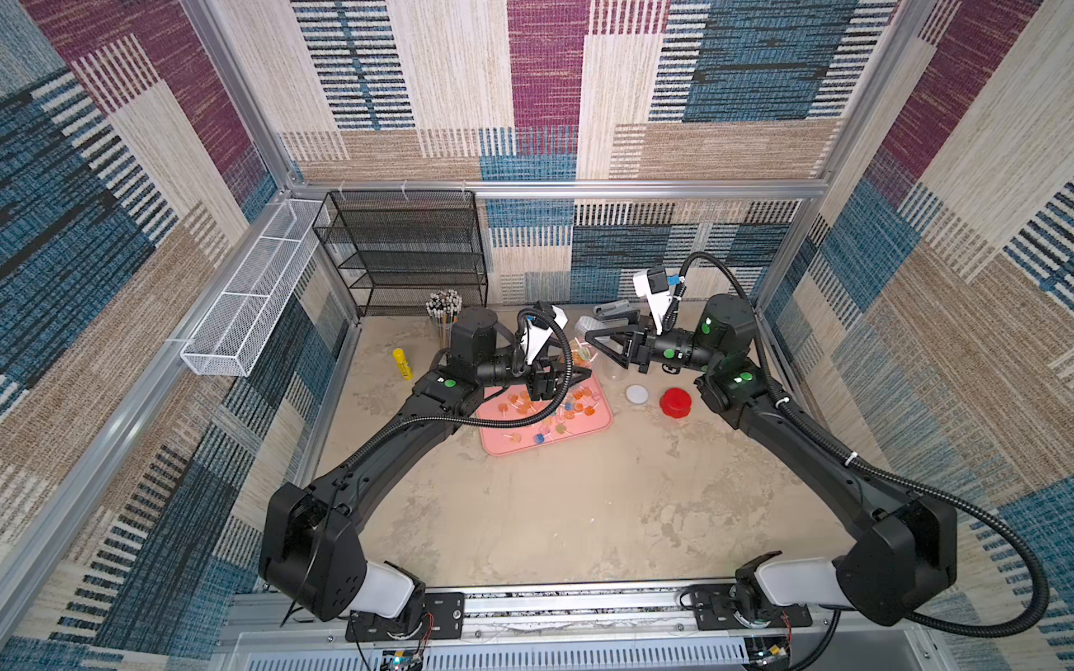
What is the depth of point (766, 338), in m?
1.22
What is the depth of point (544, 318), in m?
0.53
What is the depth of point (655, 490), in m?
0.89
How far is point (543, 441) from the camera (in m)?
0.96
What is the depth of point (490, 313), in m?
0.62
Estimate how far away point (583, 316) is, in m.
0.68
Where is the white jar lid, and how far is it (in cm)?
(637, 393), 103.7 cm
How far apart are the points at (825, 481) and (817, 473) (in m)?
0.01
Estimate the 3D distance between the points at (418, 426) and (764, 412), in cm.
43.4
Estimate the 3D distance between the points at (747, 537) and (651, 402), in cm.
33.9
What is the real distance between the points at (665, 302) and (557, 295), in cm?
65.8
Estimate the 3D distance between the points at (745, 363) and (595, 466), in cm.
43.4
